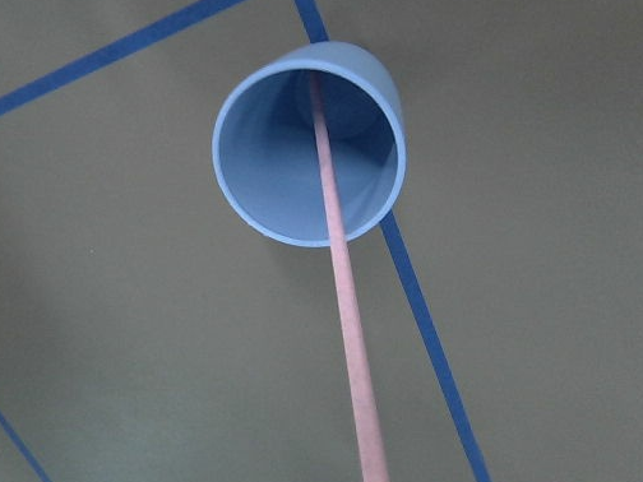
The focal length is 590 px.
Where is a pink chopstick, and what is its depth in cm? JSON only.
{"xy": [366, 421], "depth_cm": 16.0}
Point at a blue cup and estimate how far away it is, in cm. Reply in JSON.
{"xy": [264, 152], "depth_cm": 29.1}
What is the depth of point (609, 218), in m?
0.322
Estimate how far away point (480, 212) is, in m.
0.338
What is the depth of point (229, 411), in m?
0.462
